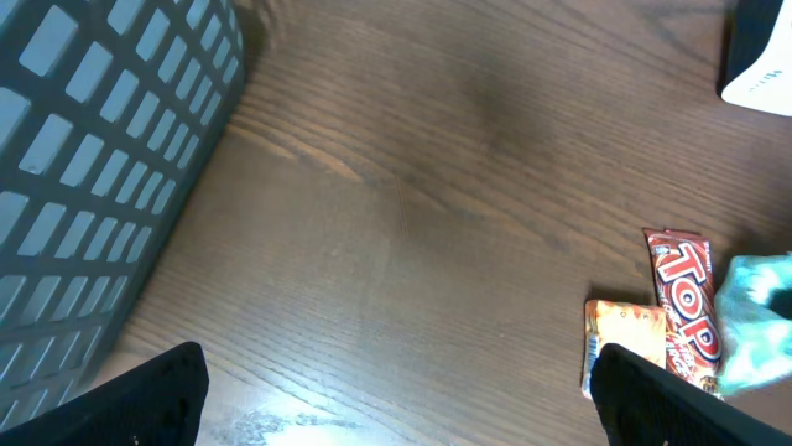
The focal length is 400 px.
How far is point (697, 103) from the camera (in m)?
0.367
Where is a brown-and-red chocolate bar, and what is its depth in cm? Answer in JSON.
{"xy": [677, 248], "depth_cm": 33.9}
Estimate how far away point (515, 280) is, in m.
0.334
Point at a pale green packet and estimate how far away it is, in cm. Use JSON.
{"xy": [755, 328], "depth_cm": 29.0}
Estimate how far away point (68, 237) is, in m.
0.205
